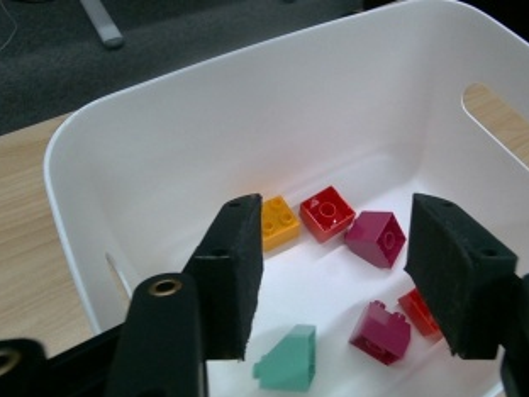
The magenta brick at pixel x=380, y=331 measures thirty-six millimetres across.
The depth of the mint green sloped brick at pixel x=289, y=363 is two hundred twenty-eight millimetres.
